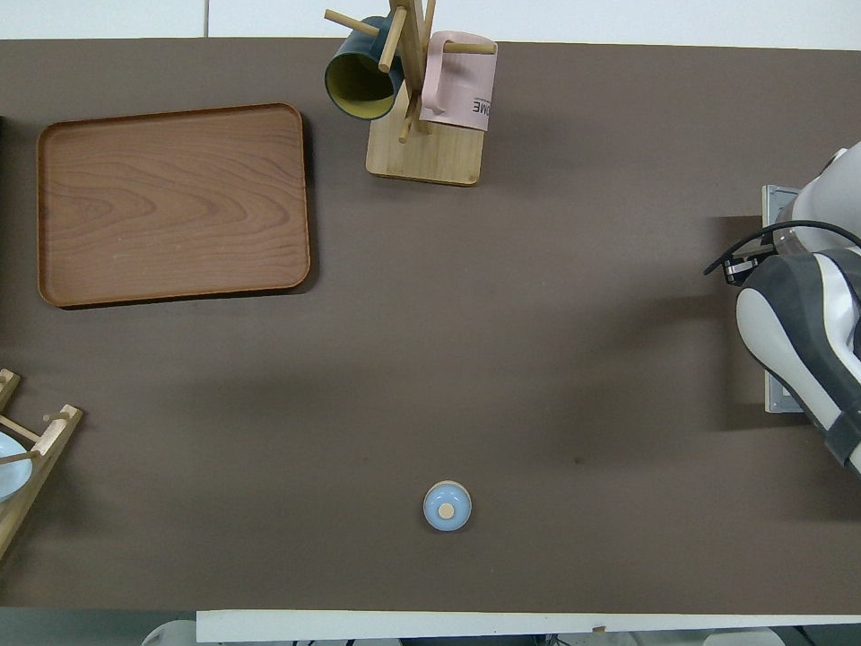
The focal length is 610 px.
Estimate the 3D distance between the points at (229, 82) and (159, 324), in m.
0.360
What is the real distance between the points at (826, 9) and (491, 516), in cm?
87.7
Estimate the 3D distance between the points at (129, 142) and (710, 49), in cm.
84.7
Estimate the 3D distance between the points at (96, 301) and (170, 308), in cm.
10.3
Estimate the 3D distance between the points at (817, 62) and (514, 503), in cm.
76.7
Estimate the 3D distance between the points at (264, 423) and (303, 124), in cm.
42.6
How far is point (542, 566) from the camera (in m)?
0.821
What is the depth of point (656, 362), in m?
0.845
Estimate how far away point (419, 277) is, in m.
0.856
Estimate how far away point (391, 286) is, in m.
0.856
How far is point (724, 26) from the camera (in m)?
0.890
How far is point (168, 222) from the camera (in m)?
0.852
